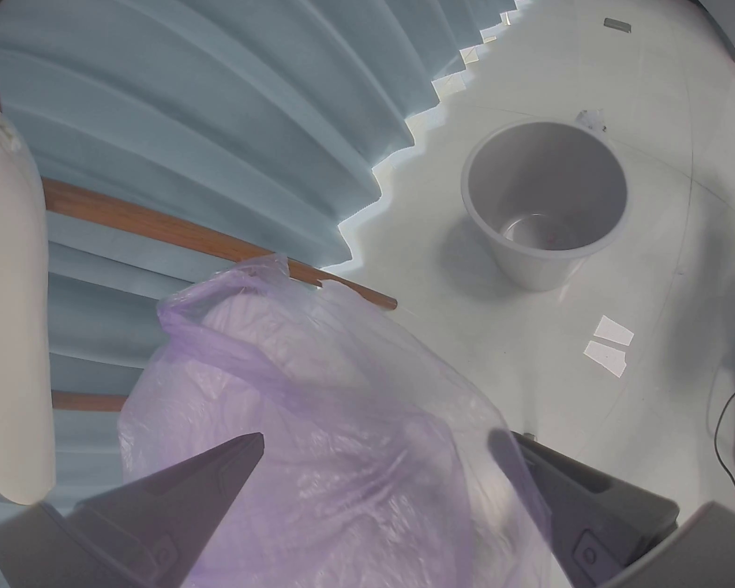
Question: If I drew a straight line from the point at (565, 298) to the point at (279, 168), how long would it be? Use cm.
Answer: Approximately 67.4 cm.

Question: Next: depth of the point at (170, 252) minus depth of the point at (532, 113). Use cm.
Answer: Around -12.8 cm, I think.

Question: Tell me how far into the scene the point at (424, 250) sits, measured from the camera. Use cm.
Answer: Somewhere near 59.7 cm.

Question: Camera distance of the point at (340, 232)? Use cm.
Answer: The camera is 72.2 cm from the point at (340, 232).

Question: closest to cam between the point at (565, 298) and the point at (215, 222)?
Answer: The point at (565, 298) is nearer.

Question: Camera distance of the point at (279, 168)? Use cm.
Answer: 52.1 cm, roughly.

